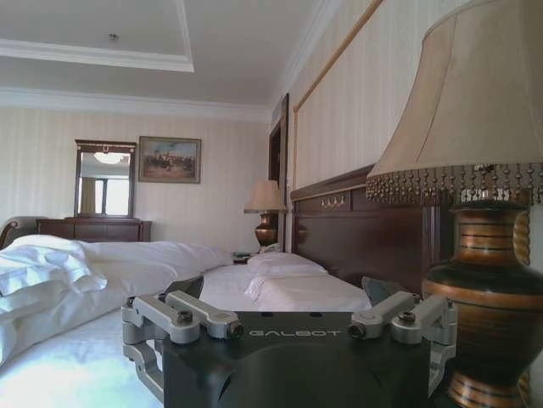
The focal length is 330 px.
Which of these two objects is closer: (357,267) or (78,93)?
(357,267)

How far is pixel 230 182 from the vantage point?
4.471m

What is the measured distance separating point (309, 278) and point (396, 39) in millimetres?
1072

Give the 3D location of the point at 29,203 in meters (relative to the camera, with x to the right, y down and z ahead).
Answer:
(-2.947, -0.035, 4.070)

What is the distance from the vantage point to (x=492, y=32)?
50.0cm

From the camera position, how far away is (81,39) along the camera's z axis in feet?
10.157

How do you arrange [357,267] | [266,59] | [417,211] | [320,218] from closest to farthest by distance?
[417,211] < [357,267] < [320,218] < [266,59]

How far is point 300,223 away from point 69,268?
1768 mm

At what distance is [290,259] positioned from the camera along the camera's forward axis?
7.186ft

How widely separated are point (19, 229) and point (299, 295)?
3.546 m

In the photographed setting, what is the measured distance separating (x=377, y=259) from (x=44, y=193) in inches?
167.41

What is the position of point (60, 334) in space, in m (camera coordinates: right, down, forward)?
(-0.634, 0.392, 1.008)

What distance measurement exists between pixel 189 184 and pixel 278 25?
7.785ft

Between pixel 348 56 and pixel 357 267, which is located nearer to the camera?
pixel 357 267

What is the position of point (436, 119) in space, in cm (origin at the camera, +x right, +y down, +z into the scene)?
(26.6, -13.7, 52.1)

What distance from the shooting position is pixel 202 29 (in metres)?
2.726

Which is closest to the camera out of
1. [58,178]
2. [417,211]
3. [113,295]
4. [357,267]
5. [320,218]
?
[417,211]

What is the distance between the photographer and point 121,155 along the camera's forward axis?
4.236 m

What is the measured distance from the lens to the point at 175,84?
3.862 meters

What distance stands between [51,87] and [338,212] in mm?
3938

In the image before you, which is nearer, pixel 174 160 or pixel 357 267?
pixel 357 267

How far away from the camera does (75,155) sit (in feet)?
13.696

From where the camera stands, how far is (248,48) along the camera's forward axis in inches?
119.91
